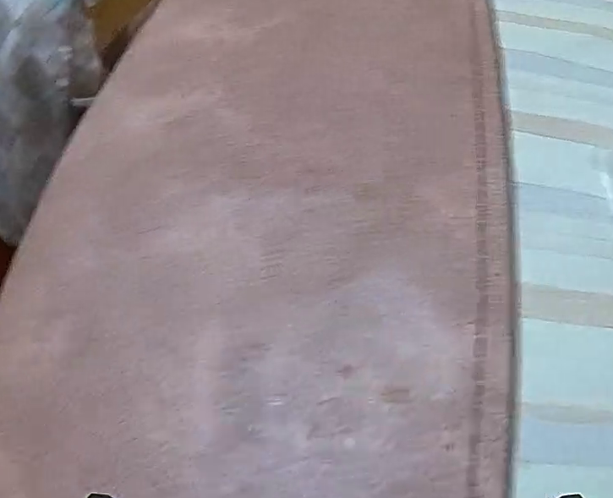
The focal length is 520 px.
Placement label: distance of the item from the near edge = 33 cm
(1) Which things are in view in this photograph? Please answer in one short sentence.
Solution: A dusty pink cloth, a pale striped surface and some translucent plastic-like material are in view.
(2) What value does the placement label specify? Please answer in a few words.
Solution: 33 cm
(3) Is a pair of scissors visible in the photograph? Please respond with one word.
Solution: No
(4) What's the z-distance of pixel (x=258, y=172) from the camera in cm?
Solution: 19.5 cm
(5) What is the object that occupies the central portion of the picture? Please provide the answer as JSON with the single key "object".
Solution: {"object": "pink cloth"}
